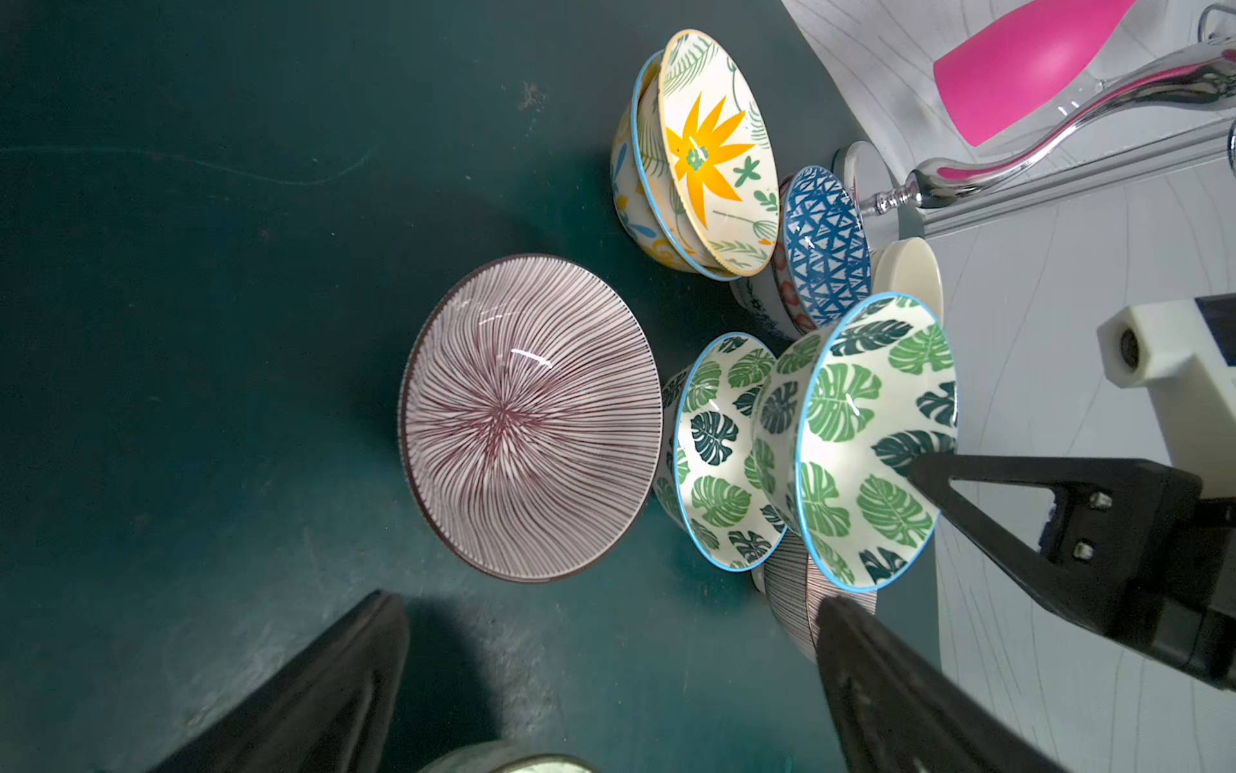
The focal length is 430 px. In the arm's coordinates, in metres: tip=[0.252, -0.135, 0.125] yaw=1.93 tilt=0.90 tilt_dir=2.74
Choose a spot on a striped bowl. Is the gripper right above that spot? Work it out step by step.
Striped bowl: pixel (529, 417)
Going straight down, the gripper lands at: (492, 563)
Offset right in the image ≈ 0.038 m
Offset up in the image ≈ 0.047 m
Image right, in the arm's axes = (cos(yaw), sin(yaw)) = (cos(1.93), sin(1.93)) = (-0.352, 0.936)
Image up, in the arm's axes = (-sin(yaw), cos(yaw)) = (-0.936, -0.352)
Move = offset right · image right + offset up · image up = 0.038 · (-0.352, 0.936) + 0.047 · (-0.936, -0.352) = (-0.057, 0.019) m
Target = tip + move = (0.252, -0.135) + (-0.057, 0.019) = (0.195, -0.116) m
Length of the move = √((-0.057)² + 0.019²) = 0.060 m
Lined up (within 0.02 m)? 0.060 ≥ 0.02, so no
